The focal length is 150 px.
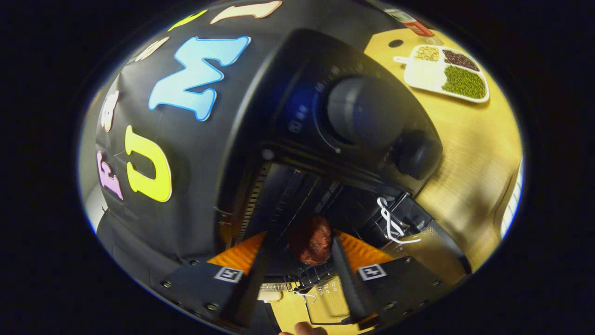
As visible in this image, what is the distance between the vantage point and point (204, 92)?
0.309 metres

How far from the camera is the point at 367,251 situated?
8.4 centimetres

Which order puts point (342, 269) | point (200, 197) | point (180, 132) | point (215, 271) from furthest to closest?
point (200, 197) → point (180, 132) → point (342, 269) → point (215, 271)

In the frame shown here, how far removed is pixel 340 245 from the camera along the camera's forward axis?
100 millimetres

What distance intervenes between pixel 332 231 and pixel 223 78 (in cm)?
46.2

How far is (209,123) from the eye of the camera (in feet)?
1.141

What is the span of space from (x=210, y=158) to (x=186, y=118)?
16.8 cm

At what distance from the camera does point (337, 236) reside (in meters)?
0.116

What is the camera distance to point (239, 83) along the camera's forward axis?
12.18 inches

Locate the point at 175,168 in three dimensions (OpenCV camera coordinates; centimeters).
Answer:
(-41.6, -1.1, 37.5)

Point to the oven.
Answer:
[325,139]

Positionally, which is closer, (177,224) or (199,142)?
(199,142)

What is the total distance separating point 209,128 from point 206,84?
15.8 centimetres

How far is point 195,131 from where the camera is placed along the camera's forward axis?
1.139ft

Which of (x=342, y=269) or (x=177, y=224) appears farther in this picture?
(x=177, y=224)

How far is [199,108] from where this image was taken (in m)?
0.326

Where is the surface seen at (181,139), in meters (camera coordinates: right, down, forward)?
(-0.358, -0.109, 0.343)

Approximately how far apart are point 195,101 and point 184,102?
0.149 ft
